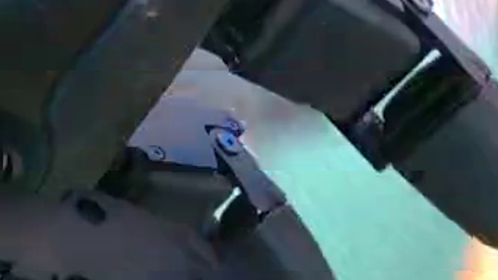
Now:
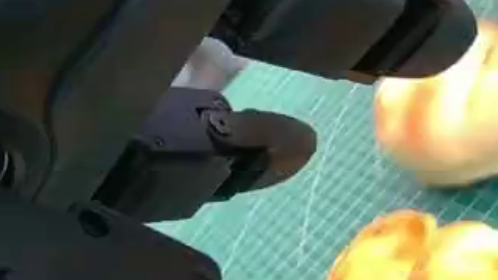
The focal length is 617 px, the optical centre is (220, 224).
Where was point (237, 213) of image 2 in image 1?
out of view
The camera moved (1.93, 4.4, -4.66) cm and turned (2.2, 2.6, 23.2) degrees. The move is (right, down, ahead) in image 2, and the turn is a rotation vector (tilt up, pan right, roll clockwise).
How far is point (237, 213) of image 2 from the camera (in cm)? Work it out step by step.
Match in image 1: out of view, so can't triangulate
Depth by eye ≈ 37.6 cm
